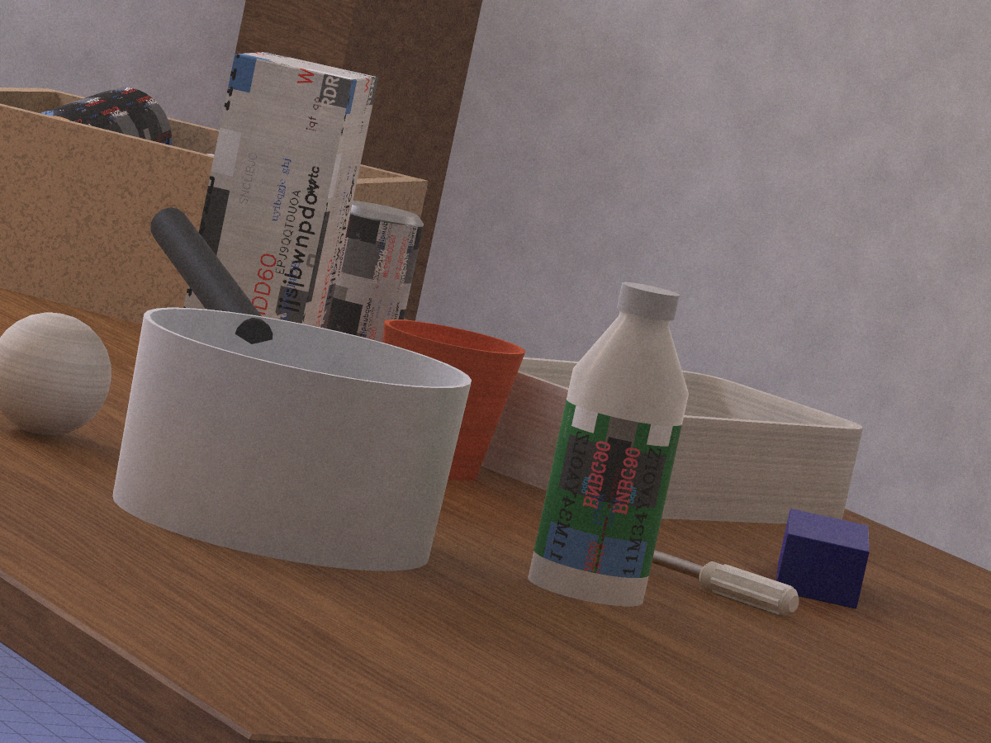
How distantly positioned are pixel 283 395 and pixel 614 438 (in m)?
0.177

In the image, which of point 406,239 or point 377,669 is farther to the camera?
point 406,239

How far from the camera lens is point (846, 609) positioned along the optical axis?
2.201 m

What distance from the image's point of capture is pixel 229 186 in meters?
2.307

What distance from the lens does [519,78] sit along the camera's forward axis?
5.081 metres

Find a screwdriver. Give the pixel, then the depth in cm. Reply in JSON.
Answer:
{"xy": [736, 584], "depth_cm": 214.9}

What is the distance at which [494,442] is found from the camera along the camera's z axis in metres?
2.417

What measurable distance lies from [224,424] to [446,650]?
197 mm

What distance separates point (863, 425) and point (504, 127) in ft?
2.296

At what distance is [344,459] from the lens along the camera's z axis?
6.564 feet

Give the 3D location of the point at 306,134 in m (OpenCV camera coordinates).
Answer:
(-0.106, -0.133, 2.296)

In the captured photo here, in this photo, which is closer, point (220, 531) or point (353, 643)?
point (353, 643)

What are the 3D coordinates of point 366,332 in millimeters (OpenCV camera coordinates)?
(-77, -23, 2434)

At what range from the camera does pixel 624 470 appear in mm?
2057

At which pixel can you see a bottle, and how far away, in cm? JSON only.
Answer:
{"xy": [614, 457], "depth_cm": 205.6}

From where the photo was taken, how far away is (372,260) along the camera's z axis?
7.963ft

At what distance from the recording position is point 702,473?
2.388 metres

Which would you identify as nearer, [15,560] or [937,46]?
[15,560]

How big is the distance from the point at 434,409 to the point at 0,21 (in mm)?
2812
